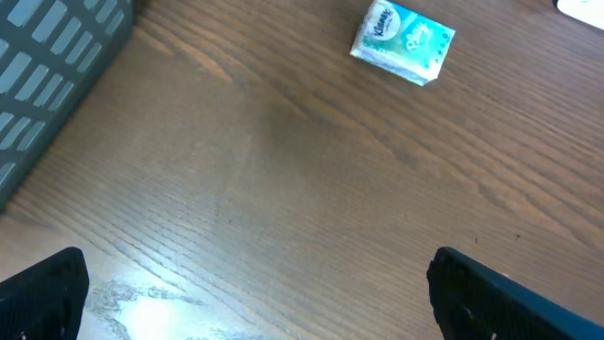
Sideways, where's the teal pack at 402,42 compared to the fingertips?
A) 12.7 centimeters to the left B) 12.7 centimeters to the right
B
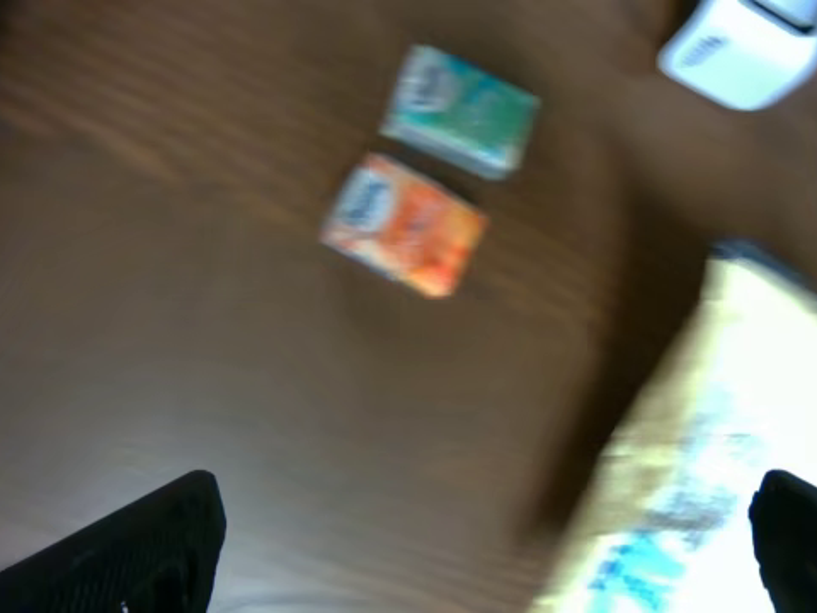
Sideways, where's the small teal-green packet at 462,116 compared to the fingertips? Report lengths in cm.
1.1 centimeters to the left.
